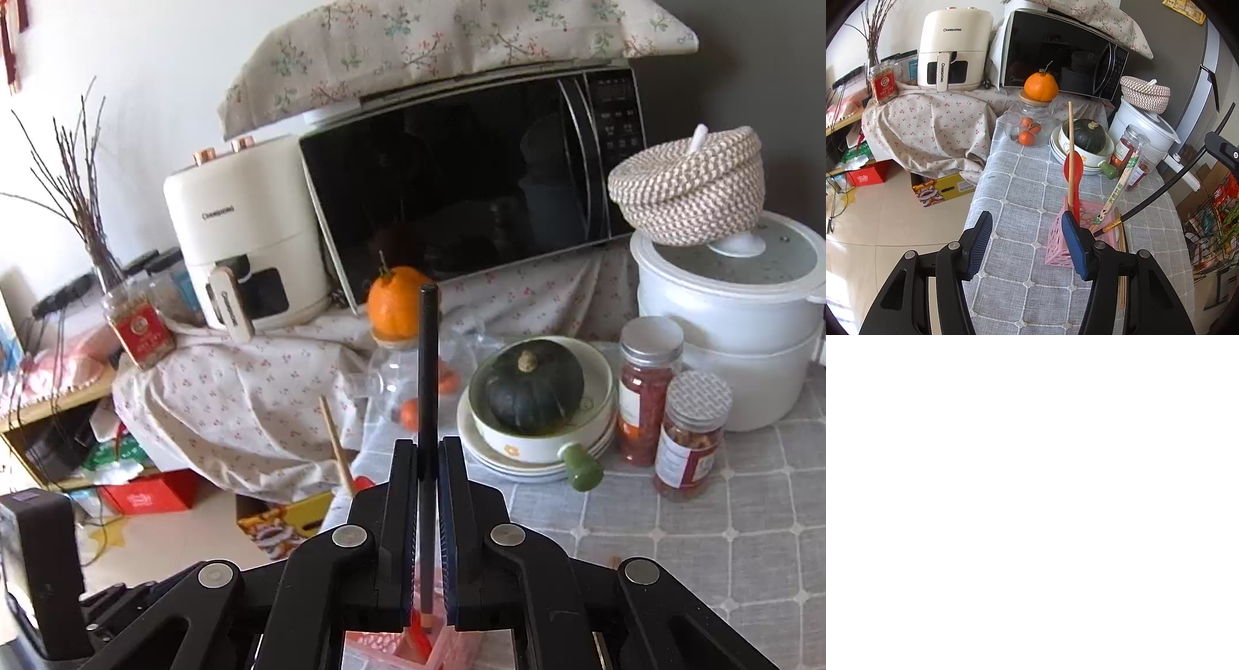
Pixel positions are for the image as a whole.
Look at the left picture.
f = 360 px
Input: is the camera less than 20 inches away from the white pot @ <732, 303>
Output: yes
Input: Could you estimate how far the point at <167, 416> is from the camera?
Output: approx. 24.5 inches
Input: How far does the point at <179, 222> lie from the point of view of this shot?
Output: approx. 22.2 inches
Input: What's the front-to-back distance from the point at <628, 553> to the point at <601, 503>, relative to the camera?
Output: approx. 2.0 inches
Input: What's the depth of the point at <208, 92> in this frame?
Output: approx. 25.9 inches
